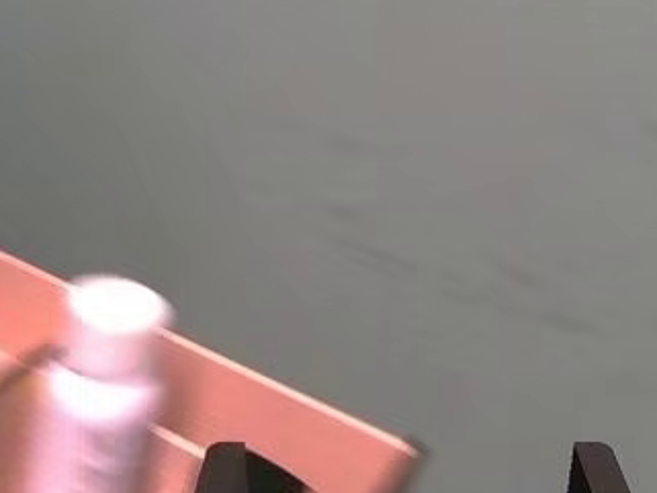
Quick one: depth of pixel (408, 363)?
Roughly 51.0 cm.

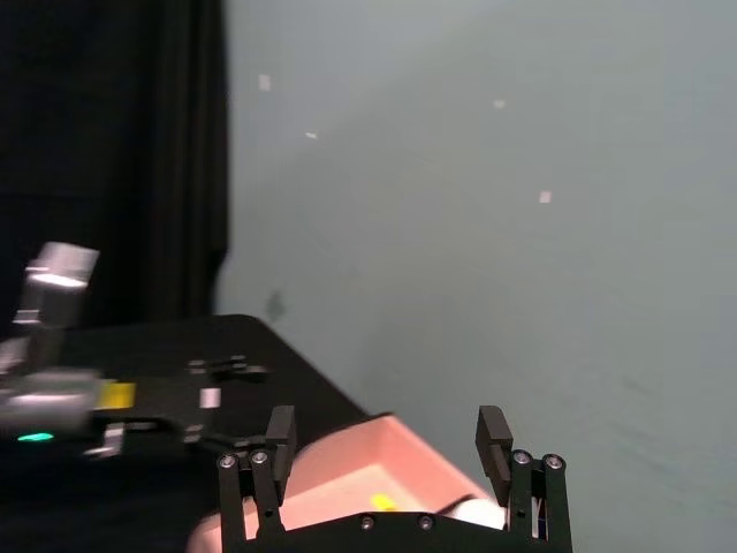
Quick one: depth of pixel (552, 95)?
Roughly 43.8 cm.

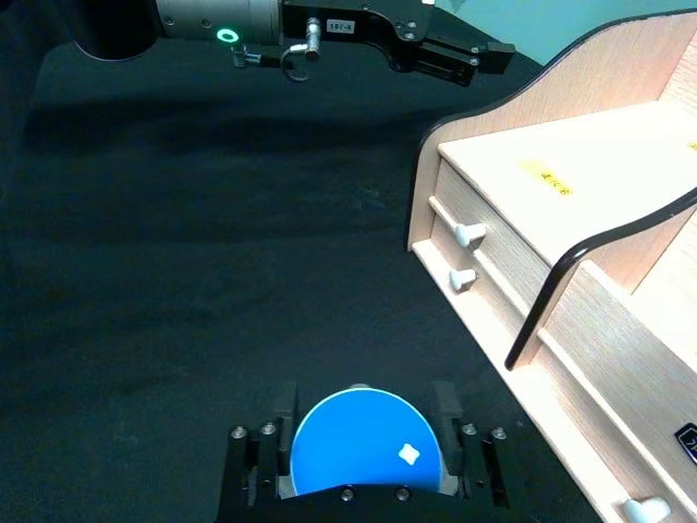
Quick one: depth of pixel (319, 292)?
Roughly 27.8 cm.

